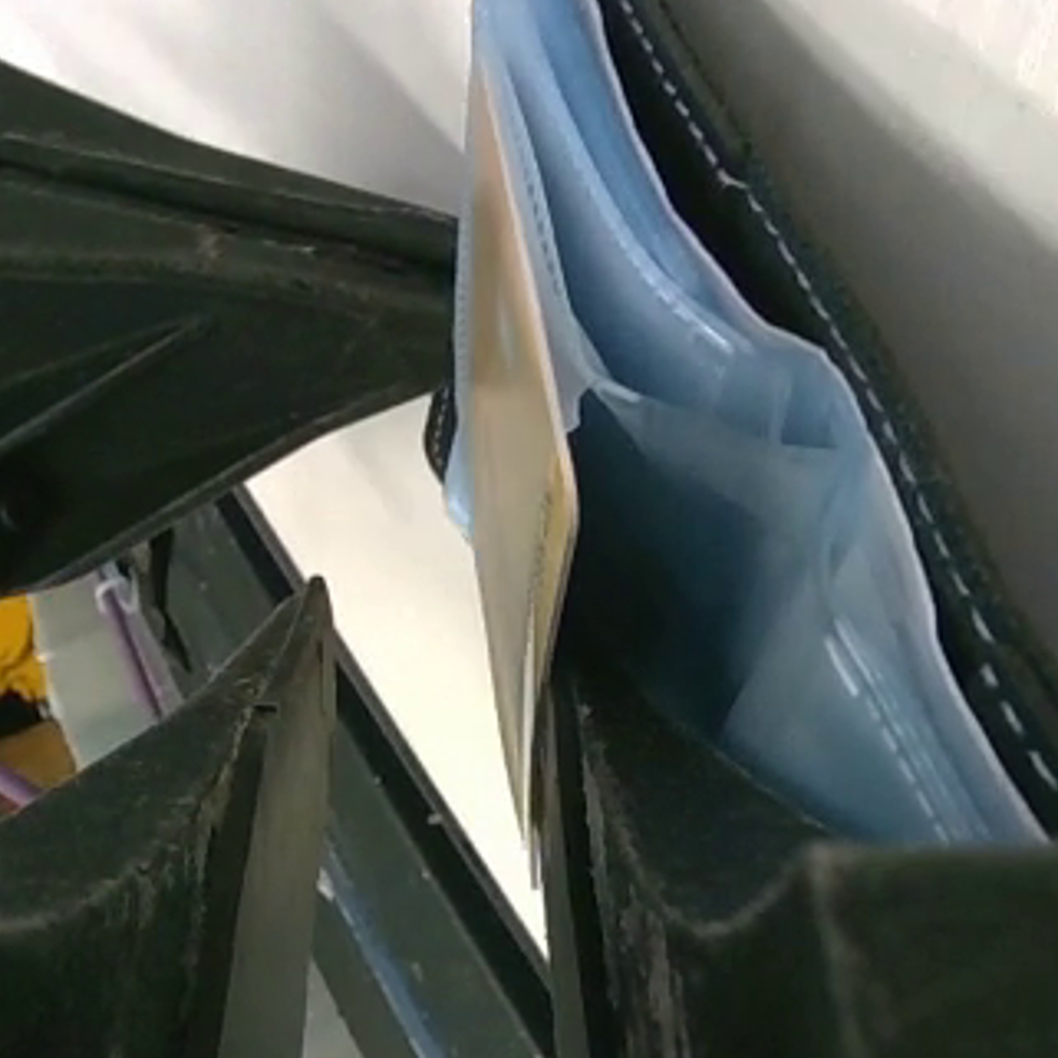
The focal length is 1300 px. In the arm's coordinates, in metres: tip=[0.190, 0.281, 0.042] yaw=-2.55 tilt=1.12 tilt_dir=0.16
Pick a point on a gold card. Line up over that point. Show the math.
Gold card: at (522, 486)
Going straight down, the gripper lands at: (645, 554)
Gap right in the picture ~ 0.018 m (measured parallel to the ground, though from here the point appears left of the landing spot)
Gap up in the picture ~ 0.027 m
Picture right, in the arm's axes = (cos(yaw), sin(yaw)) = (cos(-2.55), sin(-2.55)) = (-0.830, -0.558)
Picture up, in the arm's axes = (-sin(yaw), cos(yaw)) = (0.558, -0.830)
Move = gap right * picture right + gap up * picture up = 0.018 * (-0.830, -0.558) + 0.027 * (0.558, -0.830) = (0.000, -0.032) m
Target = tip + move = (0.190, 0.281) + (0.000, -0.032) = (0.190, 0.249) m
Distance to move = sqrt(0.000**2 + (-0.032)**2) = 0.032 m
Lined up before moving (within 0.02 m)? 0.032 >= 0.02, so no
